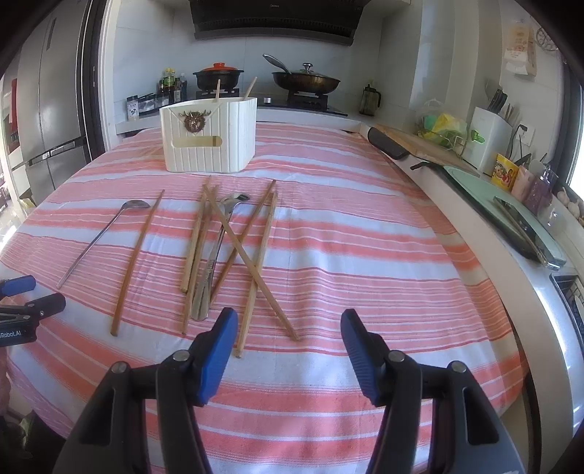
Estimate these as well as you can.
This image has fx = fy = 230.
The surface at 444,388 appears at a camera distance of 5.5 cm.
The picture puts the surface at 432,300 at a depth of 18.7 cm.
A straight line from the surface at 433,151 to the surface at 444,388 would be 56.6 cm long.
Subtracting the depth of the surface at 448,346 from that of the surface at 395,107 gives 65.3 cm.
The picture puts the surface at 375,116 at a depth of 101.6 cm.
